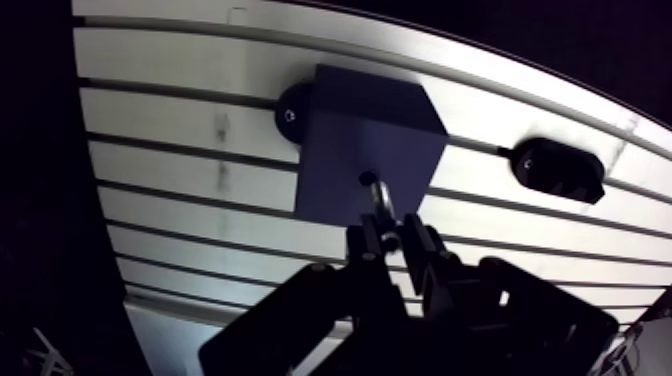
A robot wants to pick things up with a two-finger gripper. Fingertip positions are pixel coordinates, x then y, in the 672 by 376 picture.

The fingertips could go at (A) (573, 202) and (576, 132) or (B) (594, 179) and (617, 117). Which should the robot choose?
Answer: A

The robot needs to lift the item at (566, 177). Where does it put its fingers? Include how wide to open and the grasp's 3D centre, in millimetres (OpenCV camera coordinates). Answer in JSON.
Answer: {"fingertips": [[564, 204], [568, 126]], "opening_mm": 86, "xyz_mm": [210, -20, 279]}

